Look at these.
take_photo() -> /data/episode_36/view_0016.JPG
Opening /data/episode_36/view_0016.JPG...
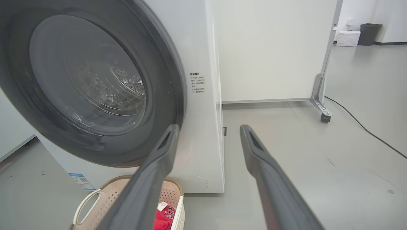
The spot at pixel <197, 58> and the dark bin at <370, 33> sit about 339.4 cm from each other.
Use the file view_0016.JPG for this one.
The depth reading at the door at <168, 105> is 32.8 cm.
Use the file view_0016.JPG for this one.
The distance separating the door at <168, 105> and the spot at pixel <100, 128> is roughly 23.9 cm.
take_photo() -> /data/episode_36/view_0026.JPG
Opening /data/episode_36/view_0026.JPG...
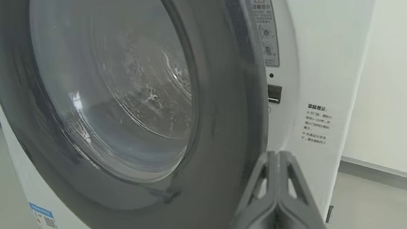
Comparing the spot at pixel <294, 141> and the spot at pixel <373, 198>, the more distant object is the spot at pixel <373, 198>.
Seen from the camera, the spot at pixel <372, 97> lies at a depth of 80.4 cm.
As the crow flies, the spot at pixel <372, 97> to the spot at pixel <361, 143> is 15.0 cm.
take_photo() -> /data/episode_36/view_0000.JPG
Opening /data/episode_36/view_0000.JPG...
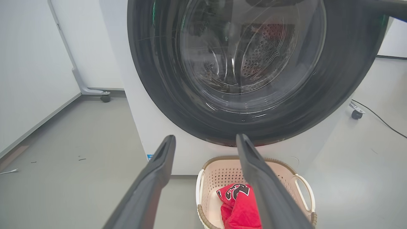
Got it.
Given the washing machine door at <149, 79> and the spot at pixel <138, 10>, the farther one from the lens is the washing machine door at <149, 79>.
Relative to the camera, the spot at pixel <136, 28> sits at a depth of 28.4 cm.
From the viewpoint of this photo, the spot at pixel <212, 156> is 49.9 cm away.
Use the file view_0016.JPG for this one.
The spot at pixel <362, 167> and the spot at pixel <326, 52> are 58.3 cm apart.
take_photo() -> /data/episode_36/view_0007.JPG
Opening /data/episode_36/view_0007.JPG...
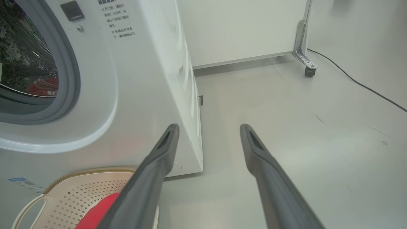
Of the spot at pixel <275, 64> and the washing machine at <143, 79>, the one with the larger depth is the spot at pixel <275, 64>.
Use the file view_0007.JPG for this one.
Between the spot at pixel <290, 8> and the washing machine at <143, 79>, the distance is 80.5 cm.
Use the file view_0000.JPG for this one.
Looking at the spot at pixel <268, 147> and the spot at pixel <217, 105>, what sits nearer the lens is the spot at pixel <217, 105>.
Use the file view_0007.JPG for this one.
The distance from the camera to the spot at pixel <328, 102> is 60.0 cm.
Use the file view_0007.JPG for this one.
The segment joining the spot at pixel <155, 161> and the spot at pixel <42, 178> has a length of 54.9 cm.
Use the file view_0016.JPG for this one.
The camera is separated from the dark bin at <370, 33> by 217.4 cm.
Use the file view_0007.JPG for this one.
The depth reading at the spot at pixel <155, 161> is 7.7 cm.
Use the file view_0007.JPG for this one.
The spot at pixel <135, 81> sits 24.0 cm from the camera.
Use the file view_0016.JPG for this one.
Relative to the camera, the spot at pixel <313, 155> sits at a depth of 65.0 cm.
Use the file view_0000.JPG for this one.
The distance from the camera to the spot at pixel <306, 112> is 36.7 cm.
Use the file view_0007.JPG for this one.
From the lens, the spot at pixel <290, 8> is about 68.4 cm away.
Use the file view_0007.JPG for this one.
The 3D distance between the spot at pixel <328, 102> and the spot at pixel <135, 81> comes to 69.8 cm.
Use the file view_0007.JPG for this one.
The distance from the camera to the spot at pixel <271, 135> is 53.7 cm.
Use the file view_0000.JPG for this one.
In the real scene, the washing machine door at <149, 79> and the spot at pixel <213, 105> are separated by 16.1 cm, point to point.
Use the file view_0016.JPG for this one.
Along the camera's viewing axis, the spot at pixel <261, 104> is 107.4 cm out.
